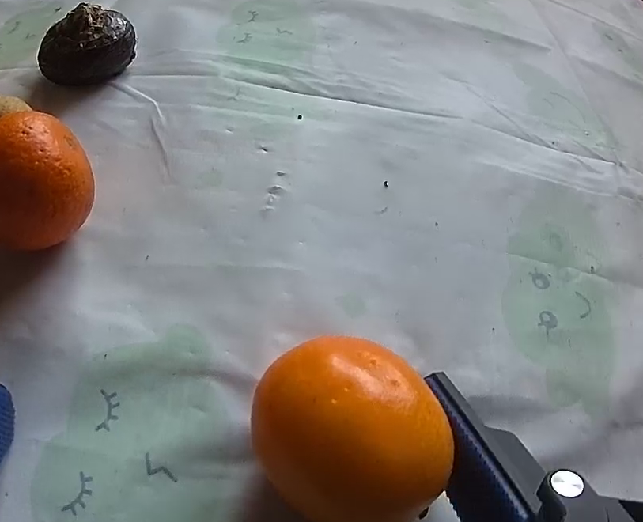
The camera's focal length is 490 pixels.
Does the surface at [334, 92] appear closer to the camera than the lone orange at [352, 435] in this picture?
no
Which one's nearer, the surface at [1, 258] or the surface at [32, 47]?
the surface at [1, 258]
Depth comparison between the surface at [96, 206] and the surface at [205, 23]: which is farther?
the surface at [205, 23]
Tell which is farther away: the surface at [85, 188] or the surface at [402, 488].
the surface at [85, 188]
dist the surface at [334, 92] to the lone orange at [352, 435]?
about 0.142 m
